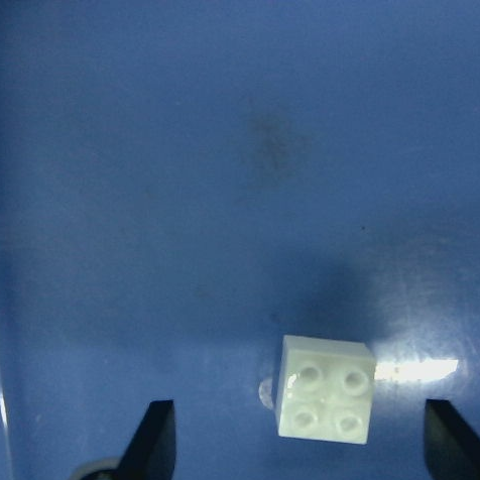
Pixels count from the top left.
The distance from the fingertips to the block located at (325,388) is 1 cm.
